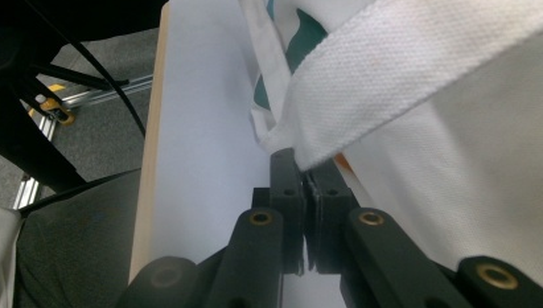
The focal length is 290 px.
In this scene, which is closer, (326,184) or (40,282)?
(326,184)

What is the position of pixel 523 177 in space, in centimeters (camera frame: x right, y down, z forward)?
(13.5, 1.3, 15.2)

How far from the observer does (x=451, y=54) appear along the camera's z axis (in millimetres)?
61

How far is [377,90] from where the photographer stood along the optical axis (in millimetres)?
71

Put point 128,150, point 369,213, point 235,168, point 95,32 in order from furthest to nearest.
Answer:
point 95,32 > point 128,150 > point 235,168 > point 369,213

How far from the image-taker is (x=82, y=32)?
1237mm

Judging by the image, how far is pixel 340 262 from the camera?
0.258ft

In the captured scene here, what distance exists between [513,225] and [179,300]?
0.568ft

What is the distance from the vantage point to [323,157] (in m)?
0.089

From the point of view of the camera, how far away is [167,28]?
1.187 ft

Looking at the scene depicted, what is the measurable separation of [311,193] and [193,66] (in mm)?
265

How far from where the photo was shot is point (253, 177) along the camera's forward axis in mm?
226

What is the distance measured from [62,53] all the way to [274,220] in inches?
74.74

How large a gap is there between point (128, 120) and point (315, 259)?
1.262 metres

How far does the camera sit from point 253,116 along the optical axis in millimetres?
238

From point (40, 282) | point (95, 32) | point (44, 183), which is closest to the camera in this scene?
point (40, 282)

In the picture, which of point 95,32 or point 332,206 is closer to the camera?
point 332,206

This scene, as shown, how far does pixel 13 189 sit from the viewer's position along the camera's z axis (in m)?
1.075

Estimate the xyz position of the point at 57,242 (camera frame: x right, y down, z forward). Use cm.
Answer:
(-23.5, 9.7, 31.4)

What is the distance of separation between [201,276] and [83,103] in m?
1.491

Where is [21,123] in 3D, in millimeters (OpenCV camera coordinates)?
(-331, -40, 380)

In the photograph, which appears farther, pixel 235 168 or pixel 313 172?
pixel 235 168

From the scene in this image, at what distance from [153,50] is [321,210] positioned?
1527 mm
